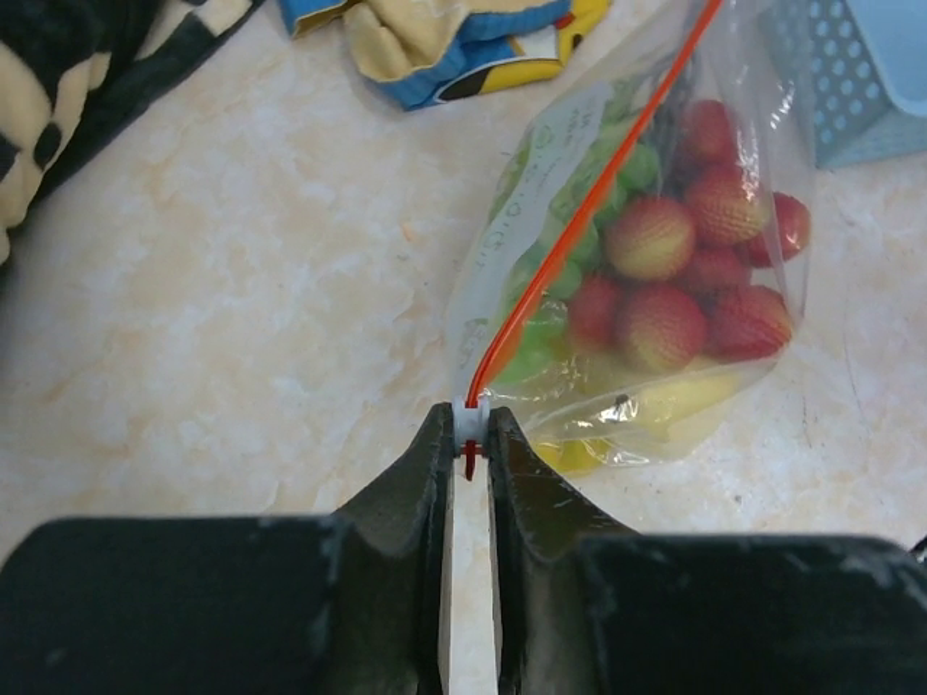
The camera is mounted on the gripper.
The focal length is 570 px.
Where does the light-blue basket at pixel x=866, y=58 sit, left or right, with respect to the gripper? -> right
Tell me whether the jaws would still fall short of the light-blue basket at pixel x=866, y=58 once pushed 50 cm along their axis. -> Nope.
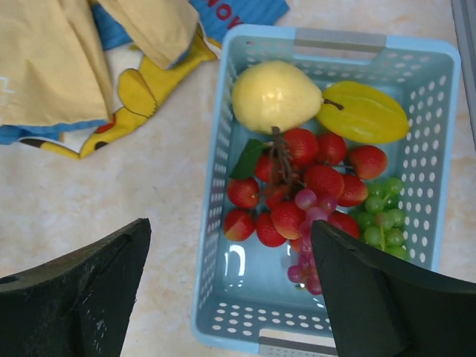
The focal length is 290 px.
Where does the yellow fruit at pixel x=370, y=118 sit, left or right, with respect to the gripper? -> right
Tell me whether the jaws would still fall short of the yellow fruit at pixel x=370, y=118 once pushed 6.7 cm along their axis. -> Yep.
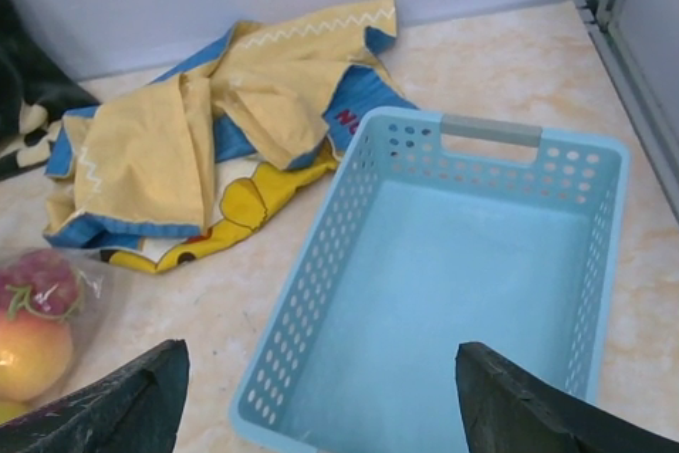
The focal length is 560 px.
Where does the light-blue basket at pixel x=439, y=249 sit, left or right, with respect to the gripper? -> right
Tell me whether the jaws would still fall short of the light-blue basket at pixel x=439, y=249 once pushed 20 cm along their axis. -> Yep.
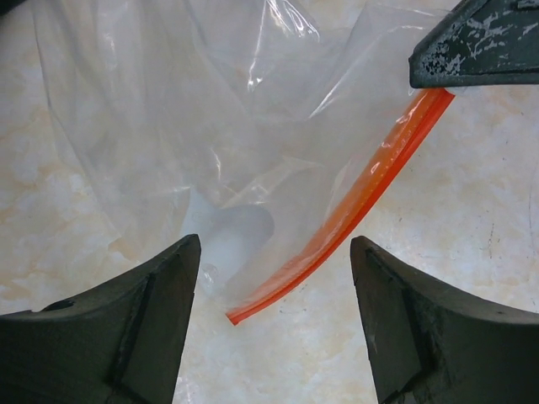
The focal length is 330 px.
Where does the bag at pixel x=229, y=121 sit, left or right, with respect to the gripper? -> left
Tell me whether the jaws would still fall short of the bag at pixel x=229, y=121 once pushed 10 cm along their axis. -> Yep.
